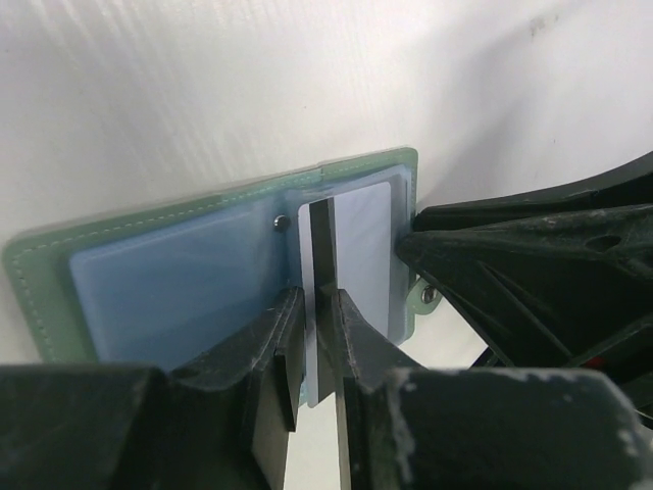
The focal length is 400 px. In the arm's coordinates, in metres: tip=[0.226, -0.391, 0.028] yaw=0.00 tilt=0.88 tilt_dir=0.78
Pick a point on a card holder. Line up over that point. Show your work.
Card holder: pixel (153, 276)
Going straight down, the gripper lands at: (306, 285)
Gap right in the picture ≈ -0.054 m
Gap up in the picture ≈ 0.015 m
Picture right, in the arm's axes = (cos(yaw), sin(yaw)) = (cos(0.00), sin(0.00)) = (1.000, 0.000)
Picture up, in the arm's axes = (-sin(yaw), cos(yaw)) = (0.000, 1.000)
Move = gap right × picture right + gap up × picture up = -0.054 × (1.000, 0.000) + 0.015 × (0.000, 1.000) = (-0.054, 0.015) m
New position = tip + move = (0.226, -0.391) + (-0.054, 0.015) = (0.172, -0.376) m
Length of the move = √((-0.054)² + 0.015²) = 0.056 m
Lined up to begin with (within 0.02 m)? 0.056 ≥ 0.02, so no
